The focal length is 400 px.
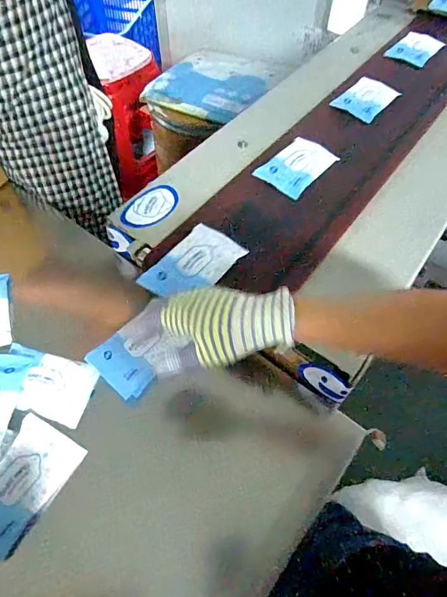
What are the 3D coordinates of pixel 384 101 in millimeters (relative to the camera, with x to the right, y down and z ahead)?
(346, -422, 865)

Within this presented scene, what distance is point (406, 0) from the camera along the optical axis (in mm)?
1363

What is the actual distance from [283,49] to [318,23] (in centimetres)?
16.8

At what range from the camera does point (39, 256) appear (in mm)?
903

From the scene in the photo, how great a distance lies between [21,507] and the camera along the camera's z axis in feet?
1.533

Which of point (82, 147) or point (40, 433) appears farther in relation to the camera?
point (82, 147)

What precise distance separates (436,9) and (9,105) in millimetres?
1214

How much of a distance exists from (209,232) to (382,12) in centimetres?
132.4

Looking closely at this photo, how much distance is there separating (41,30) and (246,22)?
4.201ft

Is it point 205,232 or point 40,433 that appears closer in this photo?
point 40,433

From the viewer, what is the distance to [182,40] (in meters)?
1.839

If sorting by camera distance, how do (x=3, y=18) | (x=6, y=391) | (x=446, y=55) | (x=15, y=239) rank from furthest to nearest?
(x=446, y=55)
(x=15, y=239)
(x=3, y=18)
(x=6, y=391)

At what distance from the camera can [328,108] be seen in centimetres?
87.1

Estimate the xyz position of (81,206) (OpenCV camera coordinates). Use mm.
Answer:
(-283, -183, 805)

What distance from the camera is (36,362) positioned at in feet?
1.847

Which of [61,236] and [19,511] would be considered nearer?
[19,511]

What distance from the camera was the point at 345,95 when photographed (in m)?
0.868

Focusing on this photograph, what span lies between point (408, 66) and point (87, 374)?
3.636ft

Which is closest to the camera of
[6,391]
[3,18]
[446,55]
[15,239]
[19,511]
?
[19,511]

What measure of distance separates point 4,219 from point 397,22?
1.440 meters

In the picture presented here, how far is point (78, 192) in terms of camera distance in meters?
0.788

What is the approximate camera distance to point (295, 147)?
2.383ft

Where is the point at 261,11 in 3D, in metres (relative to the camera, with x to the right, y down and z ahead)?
(0.149, -1.116, 1.567)
